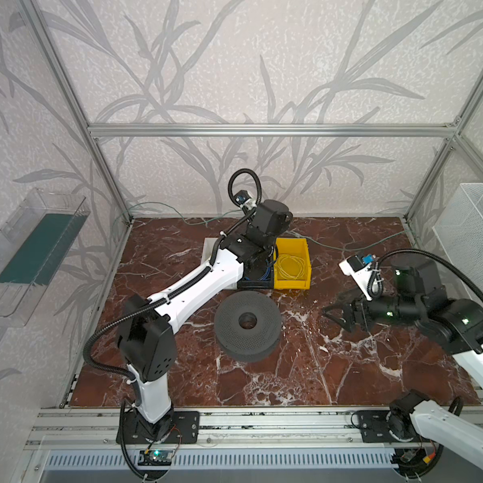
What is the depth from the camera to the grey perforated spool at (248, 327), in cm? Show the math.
Opposite edges: (214, 327), (281, 327)
Physical span: about 19.4 cm
Span in the image = 281 - 214 = 67 px
Focal length: about 300 px
Depth = focal length * physical span / span in the image = 300 * 19.4 / 67 = 86.9 cm
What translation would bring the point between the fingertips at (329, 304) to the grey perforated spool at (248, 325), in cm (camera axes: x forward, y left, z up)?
26.4, 19.1, -12.0
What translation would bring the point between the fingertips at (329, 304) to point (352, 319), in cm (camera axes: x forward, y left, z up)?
-9.5, -2.1, -1.0
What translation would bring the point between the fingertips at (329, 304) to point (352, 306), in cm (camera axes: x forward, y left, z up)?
-10.1, -1.9, 1.7
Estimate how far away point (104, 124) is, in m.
0.96
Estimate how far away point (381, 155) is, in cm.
107.1
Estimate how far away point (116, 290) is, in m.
1.02
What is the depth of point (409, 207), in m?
1.24
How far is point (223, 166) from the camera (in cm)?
109.9
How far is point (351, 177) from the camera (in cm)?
114.5
